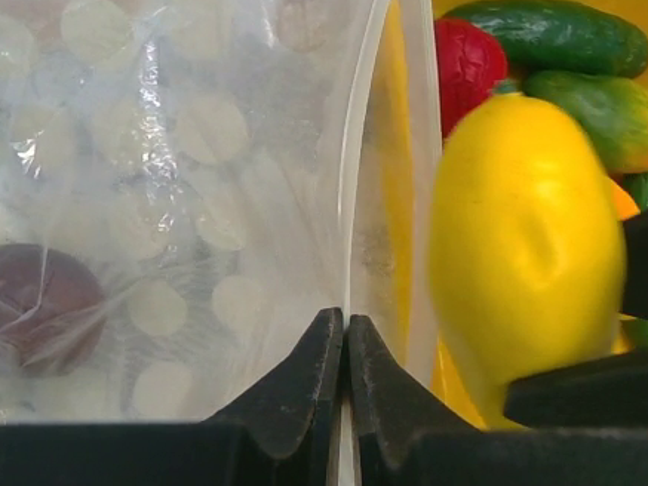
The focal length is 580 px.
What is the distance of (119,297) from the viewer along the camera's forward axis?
0.976ft

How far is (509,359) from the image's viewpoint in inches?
6.17

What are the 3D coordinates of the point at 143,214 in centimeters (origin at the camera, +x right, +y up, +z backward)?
(-9.2, 1.5, -30.1)

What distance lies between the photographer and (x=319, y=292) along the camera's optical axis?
0.310 m

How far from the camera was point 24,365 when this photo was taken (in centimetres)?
28.5

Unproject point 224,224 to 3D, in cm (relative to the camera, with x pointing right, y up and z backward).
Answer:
(-5.2, 1.0, -30.9)

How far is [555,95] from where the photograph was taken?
355mm

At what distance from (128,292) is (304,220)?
9.7 centimetres

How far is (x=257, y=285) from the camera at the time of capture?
1.009 feet

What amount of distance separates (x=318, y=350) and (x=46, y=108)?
0.242m

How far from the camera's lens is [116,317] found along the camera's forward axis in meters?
0.296

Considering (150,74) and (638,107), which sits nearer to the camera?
(150,74)

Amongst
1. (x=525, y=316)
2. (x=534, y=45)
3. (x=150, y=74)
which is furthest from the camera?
(x=534, y=45)

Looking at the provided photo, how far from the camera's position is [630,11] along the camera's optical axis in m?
0.399

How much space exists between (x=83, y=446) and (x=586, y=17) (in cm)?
40.6

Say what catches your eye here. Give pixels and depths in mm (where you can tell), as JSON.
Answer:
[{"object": "cucumber", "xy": [555, 31], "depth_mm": 354}, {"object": "pale zipper", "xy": [349, 191]}, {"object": "clear zip-top bag", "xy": [141, 147]}]

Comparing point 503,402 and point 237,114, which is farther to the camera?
point 237,114

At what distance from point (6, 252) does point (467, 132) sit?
0.232 m
